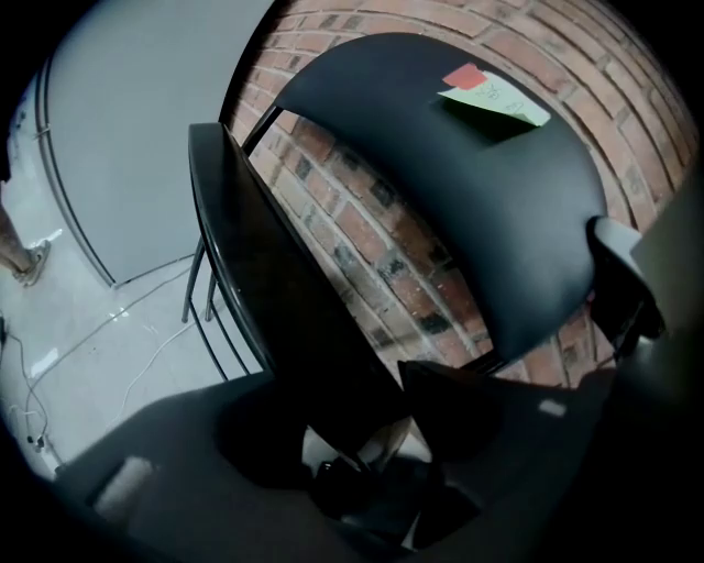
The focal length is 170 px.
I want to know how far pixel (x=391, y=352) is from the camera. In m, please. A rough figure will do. Its depth is about 0.32 meters.
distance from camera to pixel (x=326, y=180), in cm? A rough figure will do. The depth is 26 centimeters.
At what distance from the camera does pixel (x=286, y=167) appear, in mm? I'd estimate 292 millimeters.
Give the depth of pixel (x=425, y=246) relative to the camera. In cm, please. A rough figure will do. 21 centimeters, roughly.
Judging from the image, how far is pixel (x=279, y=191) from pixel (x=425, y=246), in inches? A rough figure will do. About 13 inches apart.
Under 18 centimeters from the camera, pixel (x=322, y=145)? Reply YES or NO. NO
